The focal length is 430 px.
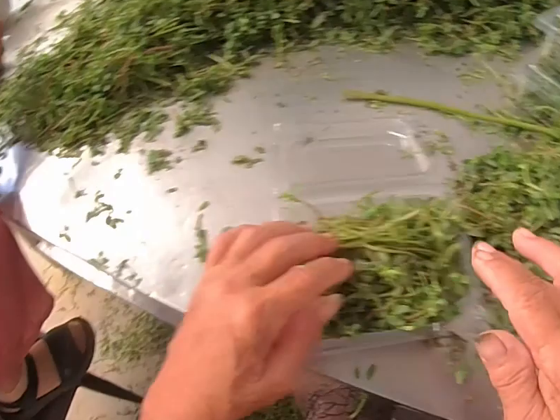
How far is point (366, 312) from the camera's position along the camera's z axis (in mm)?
259

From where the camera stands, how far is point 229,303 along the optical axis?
0.717ft

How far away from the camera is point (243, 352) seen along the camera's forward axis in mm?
212

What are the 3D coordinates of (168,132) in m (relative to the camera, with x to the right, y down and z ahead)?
(-0.110, -0.076, 0.407)

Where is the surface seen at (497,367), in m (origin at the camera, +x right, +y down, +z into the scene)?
(0.099, 0.072, 0.170)

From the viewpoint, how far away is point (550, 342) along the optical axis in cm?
16.1

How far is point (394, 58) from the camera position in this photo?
0.449 meters

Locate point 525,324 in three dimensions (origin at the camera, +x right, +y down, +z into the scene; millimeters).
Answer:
(114, 52, 172)

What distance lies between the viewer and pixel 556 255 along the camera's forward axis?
0.654 ft

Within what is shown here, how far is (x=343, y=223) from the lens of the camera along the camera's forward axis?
28.2 cm

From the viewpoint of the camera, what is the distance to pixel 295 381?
228mm

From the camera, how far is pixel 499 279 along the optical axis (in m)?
0.190

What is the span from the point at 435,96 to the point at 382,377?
285 mm
